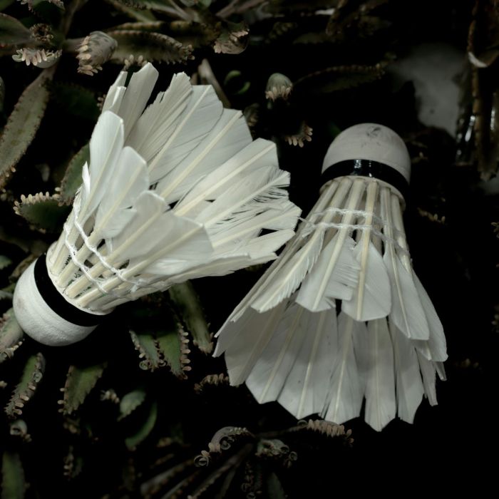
What is the true length of the white thread wrapping @ [354, 226], not its size in pixels? Roughly is fine. Write numbers in words. three centimetres
Guess how far the white thread wrapping @ [354, 226] is from the lens. Roughly is fine. Write numbers in words. twenty-five centimetres
Range to the shuttlecock cork base @ [50, 309]? Roughly is fine. Write numbers in words. twenty-five centimetres
